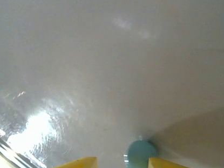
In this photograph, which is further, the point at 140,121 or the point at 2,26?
the point at 2,26

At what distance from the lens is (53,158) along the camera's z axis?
19.6cm

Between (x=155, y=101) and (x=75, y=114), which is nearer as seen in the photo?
(x=155, y=101)

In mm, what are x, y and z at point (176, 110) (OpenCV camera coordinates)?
(25, 10, 81)

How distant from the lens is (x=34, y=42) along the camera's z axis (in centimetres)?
11.0

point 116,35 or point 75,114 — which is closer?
point 116,35

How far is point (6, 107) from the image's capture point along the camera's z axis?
0.619ft

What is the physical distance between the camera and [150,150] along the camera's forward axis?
98 mm

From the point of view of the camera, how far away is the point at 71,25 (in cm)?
8.8

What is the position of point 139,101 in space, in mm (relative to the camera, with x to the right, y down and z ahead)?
(12, 7, 90)

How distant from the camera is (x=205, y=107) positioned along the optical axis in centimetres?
7.3

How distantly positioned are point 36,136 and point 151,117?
0.130 meters

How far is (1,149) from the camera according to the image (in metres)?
0.302

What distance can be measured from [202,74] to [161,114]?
27 mm

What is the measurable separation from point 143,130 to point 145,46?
0.144ft

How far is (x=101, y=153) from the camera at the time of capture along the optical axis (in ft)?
0.444

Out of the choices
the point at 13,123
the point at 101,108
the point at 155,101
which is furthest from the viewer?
the point at 13,123

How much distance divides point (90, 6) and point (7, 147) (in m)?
0.258

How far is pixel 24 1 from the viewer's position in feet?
0.319

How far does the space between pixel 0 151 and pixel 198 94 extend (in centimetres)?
31.9

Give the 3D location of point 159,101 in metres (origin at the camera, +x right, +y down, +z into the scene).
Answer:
(0.019, 0.007, 0.083)

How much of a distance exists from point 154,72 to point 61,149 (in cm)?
12.3

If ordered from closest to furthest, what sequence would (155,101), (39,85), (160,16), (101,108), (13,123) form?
(160,16), (155,101), (101,108), (39,85), (13,123)
